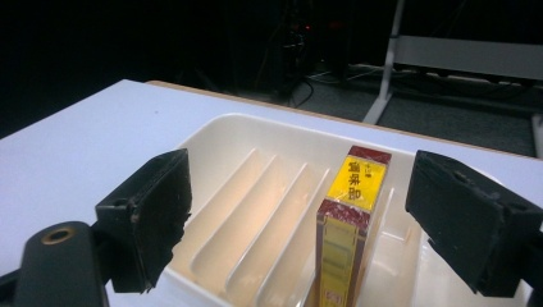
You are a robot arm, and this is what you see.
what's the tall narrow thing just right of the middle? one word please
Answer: box
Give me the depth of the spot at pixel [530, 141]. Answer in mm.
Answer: I'd estimate 1371 mm.
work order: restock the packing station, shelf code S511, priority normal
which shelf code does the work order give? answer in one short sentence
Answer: the shelf code is S511.
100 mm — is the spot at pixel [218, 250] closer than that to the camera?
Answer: no
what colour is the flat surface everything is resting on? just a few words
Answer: white, maybe slightly bluish
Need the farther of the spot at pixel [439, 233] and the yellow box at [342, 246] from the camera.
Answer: My answer is the yellow box at [342, 246].
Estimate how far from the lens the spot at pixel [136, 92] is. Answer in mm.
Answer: The camera is 545 mm from the spot at pixel [136, 92].
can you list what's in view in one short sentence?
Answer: there's a narrow yellow and dark red box in a cream ridged tray on a table, with black gripper jaws on either side.
